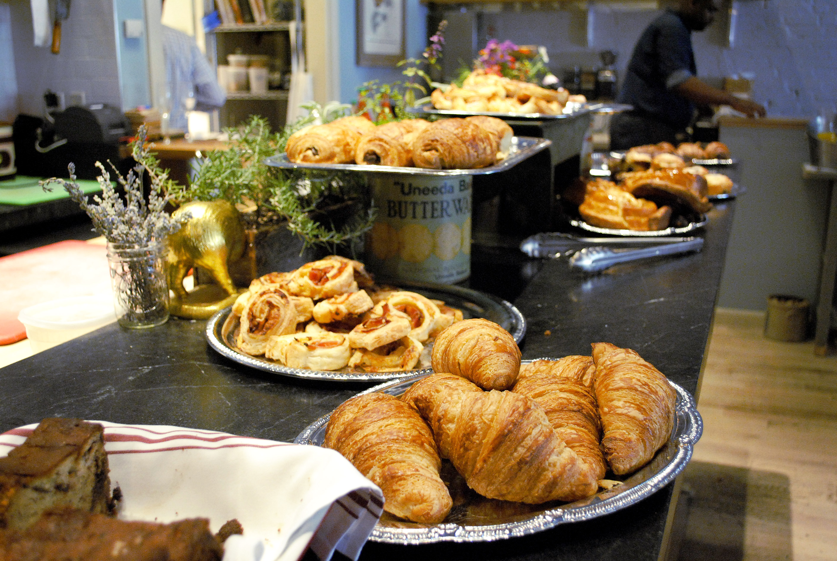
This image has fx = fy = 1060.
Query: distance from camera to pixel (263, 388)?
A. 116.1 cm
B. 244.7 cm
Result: A
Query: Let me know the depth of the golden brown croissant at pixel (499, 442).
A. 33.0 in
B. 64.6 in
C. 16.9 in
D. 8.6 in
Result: A
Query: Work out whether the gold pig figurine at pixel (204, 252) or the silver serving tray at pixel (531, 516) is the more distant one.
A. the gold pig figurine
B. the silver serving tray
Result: A
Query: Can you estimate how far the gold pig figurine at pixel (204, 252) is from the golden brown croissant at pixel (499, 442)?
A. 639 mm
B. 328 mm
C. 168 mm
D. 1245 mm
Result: A
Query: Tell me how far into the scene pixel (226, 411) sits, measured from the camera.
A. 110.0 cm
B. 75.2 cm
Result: A
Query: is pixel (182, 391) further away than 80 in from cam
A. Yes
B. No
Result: B
